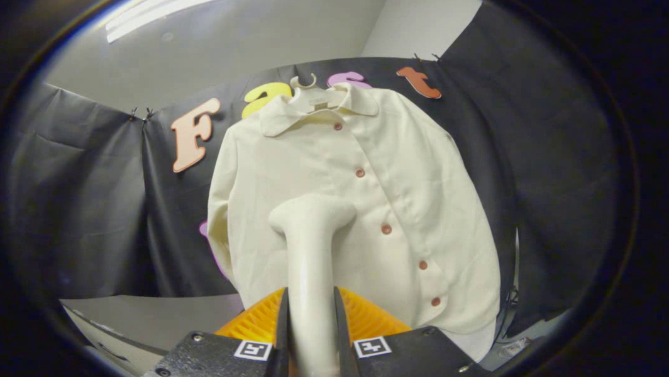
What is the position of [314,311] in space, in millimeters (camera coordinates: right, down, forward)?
(-11, 85, 104)

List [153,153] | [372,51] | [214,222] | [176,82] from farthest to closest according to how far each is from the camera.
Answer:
[372,51] > [176,82] > [153,153] > [214,222]

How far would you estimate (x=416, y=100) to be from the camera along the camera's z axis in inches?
32.77

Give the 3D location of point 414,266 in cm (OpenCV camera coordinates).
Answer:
(11.3, 11.9, 24.9)

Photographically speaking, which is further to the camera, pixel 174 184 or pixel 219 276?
pixel 174 184

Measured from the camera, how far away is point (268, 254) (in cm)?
24.6

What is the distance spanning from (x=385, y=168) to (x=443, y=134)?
171 mm

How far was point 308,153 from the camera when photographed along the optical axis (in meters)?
0.316

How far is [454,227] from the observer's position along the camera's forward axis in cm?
28.2

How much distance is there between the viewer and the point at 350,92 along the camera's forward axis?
14.31 inches

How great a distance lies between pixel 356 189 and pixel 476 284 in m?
0.268

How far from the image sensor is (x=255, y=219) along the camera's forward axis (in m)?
0.266

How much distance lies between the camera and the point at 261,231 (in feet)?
0.850

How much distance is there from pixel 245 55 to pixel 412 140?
2.242 m

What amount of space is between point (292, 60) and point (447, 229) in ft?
8.218

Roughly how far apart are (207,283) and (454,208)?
29.94 inches

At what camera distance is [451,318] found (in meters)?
0.214

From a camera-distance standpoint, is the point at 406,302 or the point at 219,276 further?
the point at 219,276

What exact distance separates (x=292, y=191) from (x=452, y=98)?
1.052 meters

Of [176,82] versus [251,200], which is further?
[176,82]

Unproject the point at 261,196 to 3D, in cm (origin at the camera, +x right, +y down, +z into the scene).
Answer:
(-10.3, 1.2, 28.2)

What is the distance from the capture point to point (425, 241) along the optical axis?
270mm

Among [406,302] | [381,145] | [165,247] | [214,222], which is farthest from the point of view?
[165,247]
